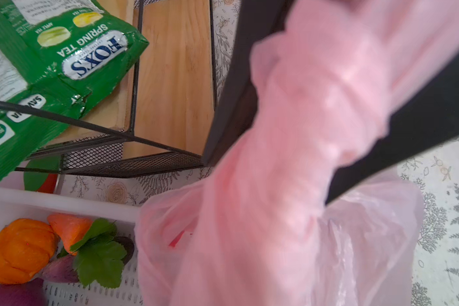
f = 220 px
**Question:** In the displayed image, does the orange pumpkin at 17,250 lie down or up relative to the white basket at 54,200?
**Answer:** down

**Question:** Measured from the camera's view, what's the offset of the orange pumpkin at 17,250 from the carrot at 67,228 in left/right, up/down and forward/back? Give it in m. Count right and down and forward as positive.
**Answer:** [-0.069, 0.029, 0.005]

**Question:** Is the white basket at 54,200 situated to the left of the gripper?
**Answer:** Yes

